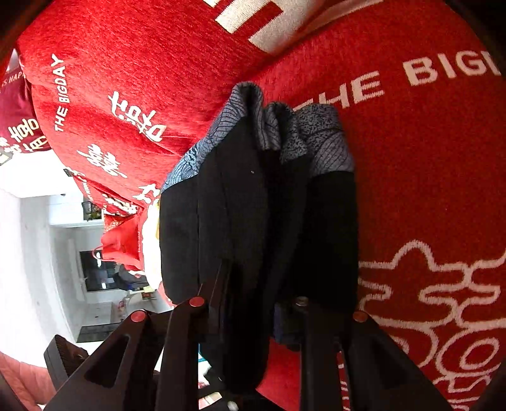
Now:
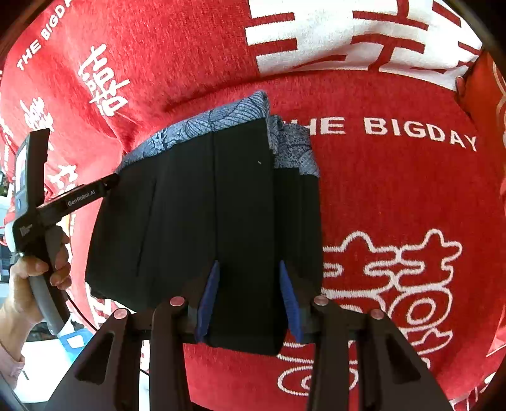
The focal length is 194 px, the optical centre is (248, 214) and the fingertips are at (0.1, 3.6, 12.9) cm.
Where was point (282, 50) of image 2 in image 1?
[268, 21]
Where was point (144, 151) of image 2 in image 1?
[181, 173]
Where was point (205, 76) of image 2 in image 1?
[215, 79]
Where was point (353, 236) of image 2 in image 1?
[408, 248]
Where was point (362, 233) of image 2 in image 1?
[420, 243]
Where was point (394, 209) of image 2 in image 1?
[461, 202]
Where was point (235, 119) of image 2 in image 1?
[223, 128]
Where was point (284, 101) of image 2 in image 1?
[306, 73]
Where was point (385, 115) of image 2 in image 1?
[428, 51]
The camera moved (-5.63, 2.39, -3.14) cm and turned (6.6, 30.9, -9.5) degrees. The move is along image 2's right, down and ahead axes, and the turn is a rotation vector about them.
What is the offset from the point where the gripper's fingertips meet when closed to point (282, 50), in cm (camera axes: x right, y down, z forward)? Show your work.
In image 1: (268, 21)
Lens distortion: too large to triangulate
Depth ≈ 16.2 cm
Right of the camera ≈ 3.9 cm
Down from the camera ≈ -18.9 cm
From the fingertips = (right, down, depth) - fingertips = (3.9, -18.9, 16.2) - (0.1, 3.6, 12.9) = (3.8, -22.5, 3.3) cm
Between the fingers? no
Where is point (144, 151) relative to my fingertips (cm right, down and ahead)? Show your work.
In image 1: (181, 173)
Lens distortion: too large to triangulate
Depth ≈ 17.8 cm
Right of the camera ≈ -11.2 cm
Down from the camera ≈ -6.8 cm
From the fingertips = (right, down, depth) - fingertips = (-11.2, -6.8, 17.8) - (0.1, 3.6, 12.9) = (-11.3, -10.4, 4.9) cm
Between the fingers? no
